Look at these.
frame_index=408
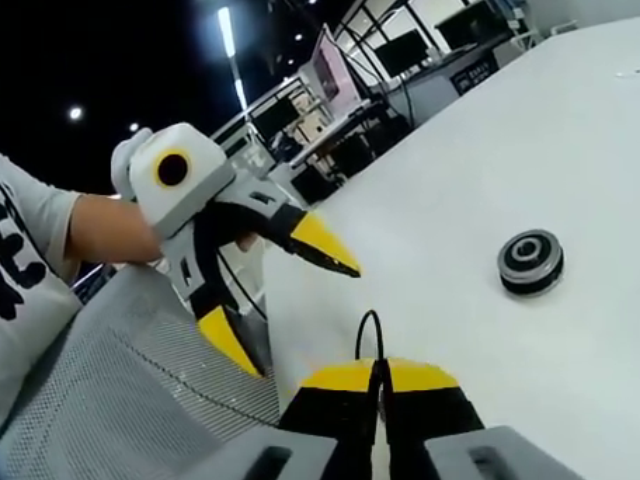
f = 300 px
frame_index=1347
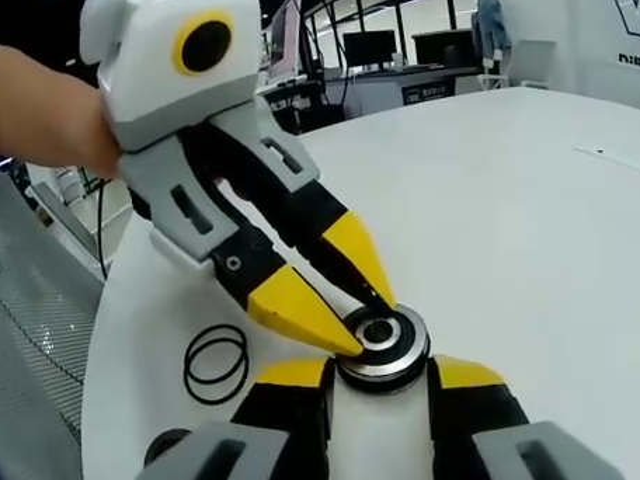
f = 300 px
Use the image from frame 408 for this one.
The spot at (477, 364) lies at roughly 14 centimeters from the camera.
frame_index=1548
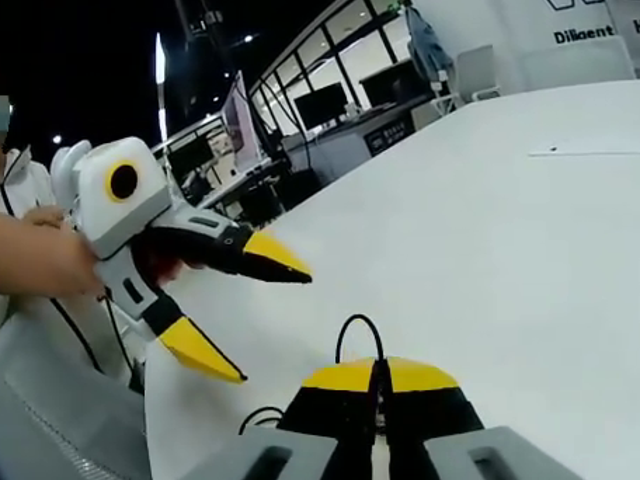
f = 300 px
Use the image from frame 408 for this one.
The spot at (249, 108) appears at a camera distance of 487 centimeters.
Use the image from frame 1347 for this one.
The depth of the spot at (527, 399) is 9 centimeters.
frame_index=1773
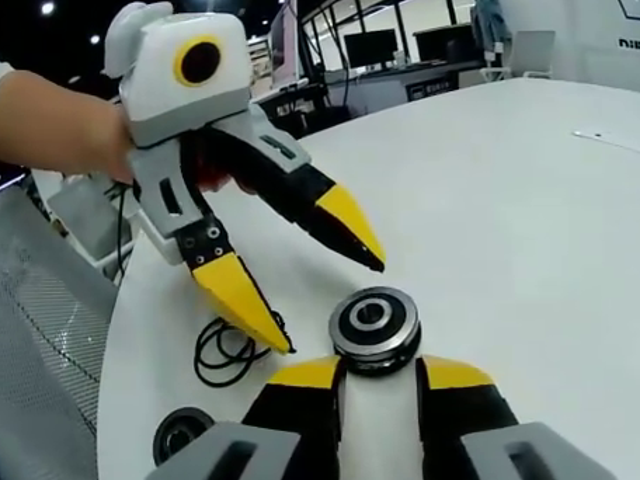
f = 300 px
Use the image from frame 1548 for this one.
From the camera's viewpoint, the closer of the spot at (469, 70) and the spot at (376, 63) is the spot at (469, 70).
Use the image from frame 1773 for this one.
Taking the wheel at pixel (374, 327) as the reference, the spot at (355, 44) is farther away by 212 centimeters.
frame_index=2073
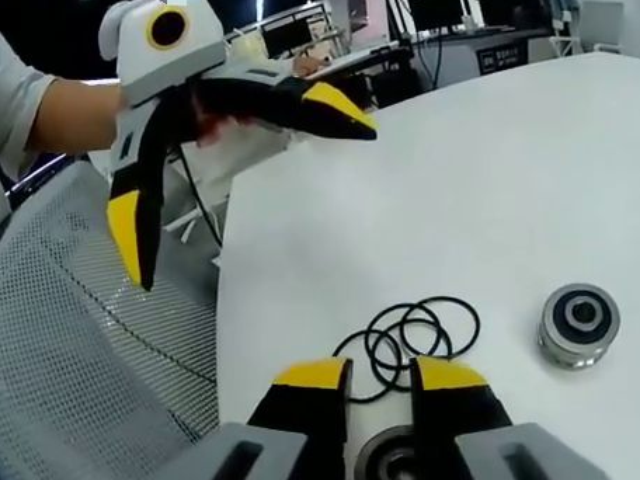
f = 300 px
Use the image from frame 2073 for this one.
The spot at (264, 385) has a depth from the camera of 16 centimeters.
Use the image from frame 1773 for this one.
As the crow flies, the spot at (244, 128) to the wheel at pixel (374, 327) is 13 centimeters.
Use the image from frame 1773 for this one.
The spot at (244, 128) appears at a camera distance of 17 centimeters.
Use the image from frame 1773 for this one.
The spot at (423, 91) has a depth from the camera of 193 centimeters.
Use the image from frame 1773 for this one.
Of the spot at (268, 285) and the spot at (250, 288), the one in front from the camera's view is the spot at (250, 288).
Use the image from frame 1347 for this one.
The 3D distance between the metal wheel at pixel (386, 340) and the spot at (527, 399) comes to 7 centimeters.
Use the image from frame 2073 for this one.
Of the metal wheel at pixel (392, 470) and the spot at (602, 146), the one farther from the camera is the spot at (602, 146).
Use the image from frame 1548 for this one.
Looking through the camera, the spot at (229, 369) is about 15 centimeters away.
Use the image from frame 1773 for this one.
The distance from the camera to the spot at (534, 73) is 144 centimeters.
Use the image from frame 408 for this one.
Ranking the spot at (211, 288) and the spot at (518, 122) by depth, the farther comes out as the spot at (518, 122).
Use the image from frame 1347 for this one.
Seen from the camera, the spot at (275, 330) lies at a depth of 11 centimeters.
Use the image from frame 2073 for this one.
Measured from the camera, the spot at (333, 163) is 39 centimeters away.
